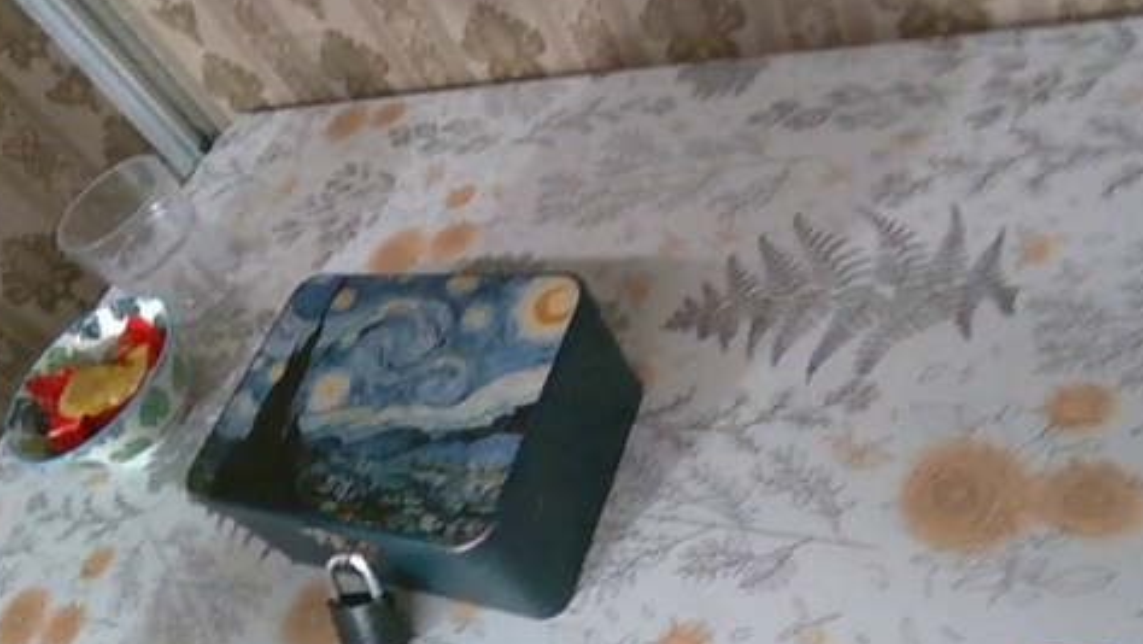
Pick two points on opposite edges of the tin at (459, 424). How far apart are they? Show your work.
Actual span ~ 18.6 cm
Edge pixels: (247, 367), (615, 467)
Apparent span = sqrt((615 - 247)**2 + (467 - 367)**2) = 381 px
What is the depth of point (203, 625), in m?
0.475
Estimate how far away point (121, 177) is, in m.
0.631
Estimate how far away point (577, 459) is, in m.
0.390
